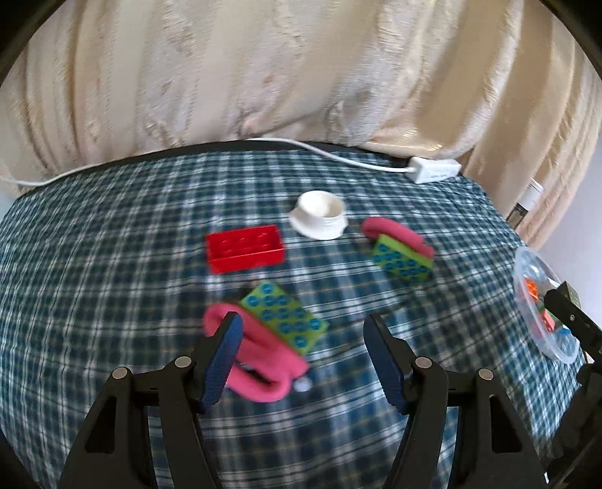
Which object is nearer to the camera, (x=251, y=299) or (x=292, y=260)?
(x=251, y=299)

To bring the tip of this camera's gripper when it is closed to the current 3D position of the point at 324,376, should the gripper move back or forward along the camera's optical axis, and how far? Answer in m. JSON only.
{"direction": "forward", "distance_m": 0.019}

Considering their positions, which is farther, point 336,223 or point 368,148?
point 368,148

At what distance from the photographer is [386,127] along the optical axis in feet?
1.27

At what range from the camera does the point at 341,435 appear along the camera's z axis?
4.75 inches

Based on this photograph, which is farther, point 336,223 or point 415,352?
point 336,223

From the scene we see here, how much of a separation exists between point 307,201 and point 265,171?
0.11 m

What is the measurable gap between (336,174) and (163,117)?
0.32 meters

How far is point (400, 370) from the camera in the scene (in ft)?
0.23

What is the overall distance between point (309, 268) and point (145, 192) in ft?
0.80

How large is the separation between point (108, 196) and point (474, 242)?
1.834 feet

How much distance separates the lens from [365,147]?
1.307ft

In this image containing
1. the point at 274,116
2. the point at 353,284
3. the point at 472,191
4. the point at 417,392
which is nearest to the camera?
the point at 417,392

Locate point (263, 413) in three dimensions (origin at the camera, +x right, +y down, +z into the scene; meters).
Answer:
(-0.026, 0.105, 0.127)

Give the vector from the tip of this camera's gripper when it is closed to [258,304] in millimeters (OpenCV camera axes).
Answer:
(-32, 2, 36)

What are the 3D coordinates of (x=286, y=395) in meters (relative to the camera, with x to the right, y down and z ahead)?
(-0.011, 0.096, 0.138)

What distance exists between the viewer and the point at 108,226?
208mm

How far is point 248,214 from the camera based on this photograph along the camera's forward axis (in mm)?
252

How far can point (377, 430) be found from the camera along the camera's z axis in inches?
4.91

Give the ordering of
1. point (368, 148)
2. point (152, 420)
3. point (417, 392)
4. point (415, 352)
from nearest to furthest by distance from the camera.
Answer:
point (417, 392), point (152, 420), point (415, 352), point (368, 148)

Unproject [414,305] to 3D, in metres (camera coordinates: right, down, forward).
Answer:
(0.106, 0.047, 0.197)

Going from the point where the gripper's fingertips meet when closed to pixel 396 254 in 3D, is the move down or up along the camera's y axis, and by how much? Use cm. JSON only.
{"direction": "up", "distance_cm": 3.6}

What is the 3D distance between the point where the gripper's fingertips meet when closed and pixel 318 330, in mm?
36

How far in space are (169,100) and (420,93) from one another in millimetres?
473

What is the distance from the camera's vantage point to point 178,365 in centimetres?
6.9

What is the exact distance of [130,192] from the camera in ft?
0.83

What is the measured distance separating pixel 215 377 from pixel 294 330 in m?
0.09
